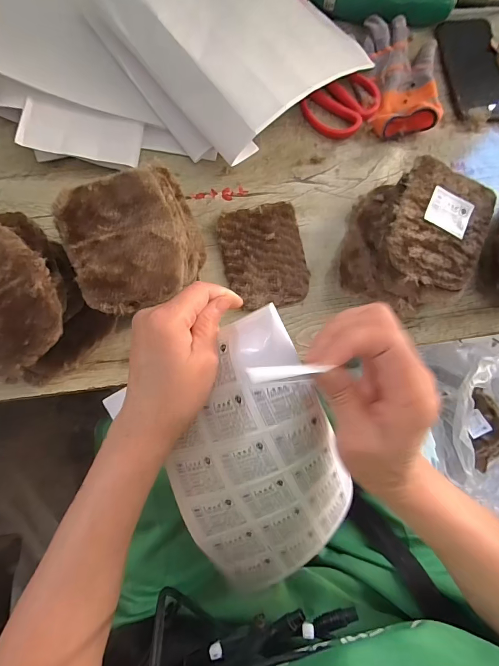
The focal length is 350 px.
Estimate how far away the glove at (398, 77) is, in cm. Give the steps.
Edge pixels: (399, 16), (407, 135)
Real size: about 15.7 cm
Size in the image = sqrt((407 - 399)^2 + (135 - 16)^2) = 119 px
Distance from the camera = focal length * real size / size in the image = 350 * 15.7 / 119 = 46.2 cm
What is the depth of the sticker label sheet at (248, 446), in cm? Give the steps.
Edge pixels: (219, 336), (322, 548)
Real size: about 19.6 cm
Size in the image = sqrt((322 - 219)^2 + (548 - 336)^2) = 236 px
Distance from the camera = focal length * real size / size in the image = 350 * 19.6 / 236 = 29.1 cm
